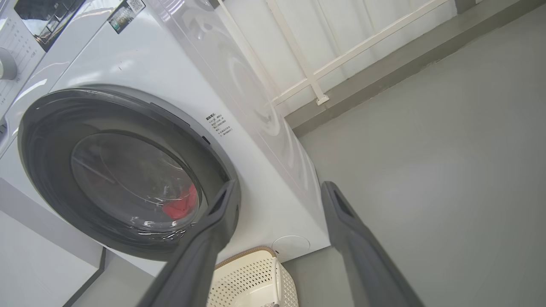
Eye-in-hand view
Where along the depth axis is the spot at pixel <425, 88>, counting from the camera (cm)?

90.2

Estimate how far from the lens the spot at pixel <436, 230> is. I need it in cm.

49.0

Depth comparison between the spot at pixel <350, 77> and the spot at pixel <69, 180>: which is farther?

spot at pixel <350, 77>

Say whether the spot at pixel <293, 285> sits closer to the lens than the spot at pixel <336, 195> does. True or false?

false

How far is the spot at pixel <322, 28> from me, looking through this camera (cm)?

112.5

